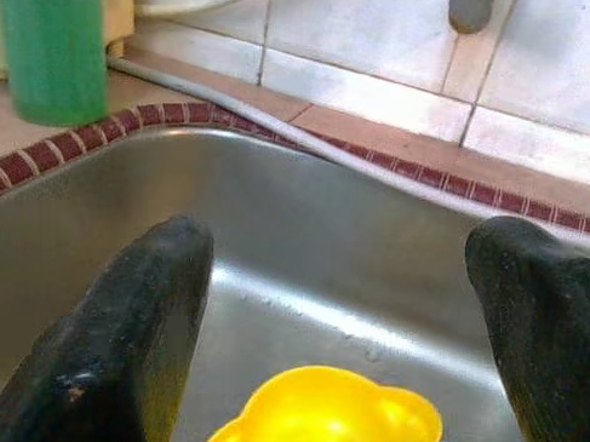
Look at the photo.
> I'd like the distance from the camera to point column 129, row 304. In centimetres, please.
6.5 centimetres.
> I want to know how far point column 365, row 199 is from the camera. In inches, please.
14.1 inches.
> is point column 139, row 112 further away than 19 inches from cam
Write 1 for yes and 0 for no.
0
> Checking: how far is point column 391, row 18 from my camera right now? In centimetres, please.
38.3 centimetres.
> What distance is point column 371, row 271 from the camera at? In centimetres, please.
38.4 centimetres.
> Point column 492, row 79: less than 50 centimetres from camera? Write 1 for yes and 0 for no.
1
